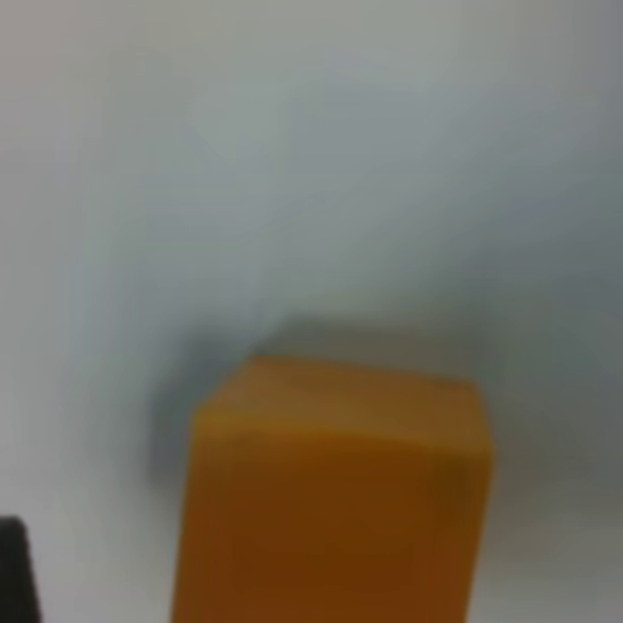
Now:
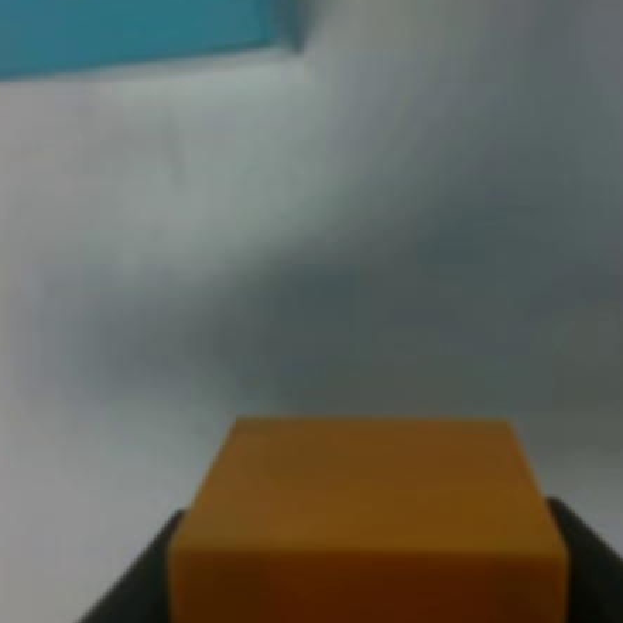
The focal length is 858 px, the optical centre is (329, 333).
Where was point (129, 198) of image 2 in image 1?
out of view
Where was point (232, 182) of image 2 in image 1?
out of view
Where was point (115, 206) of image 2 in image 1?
out of view
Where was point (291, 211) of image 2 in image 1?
out of view
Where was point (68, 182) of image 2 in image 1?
out of view
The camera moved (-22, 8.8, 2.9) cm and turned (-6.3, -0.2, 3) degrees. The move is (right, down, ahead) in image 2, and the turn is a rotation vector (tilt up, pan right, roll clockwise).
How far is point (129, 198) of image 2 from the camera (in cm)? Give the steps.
Same point in image 1: out of view, so can't triangulate
Estimated depth ~ 15.4 cm
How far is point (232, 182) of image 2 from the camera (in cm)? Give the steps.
Same point in image 1: out of view, so can't triangulate
Estimated depth ~ 15.1 cm
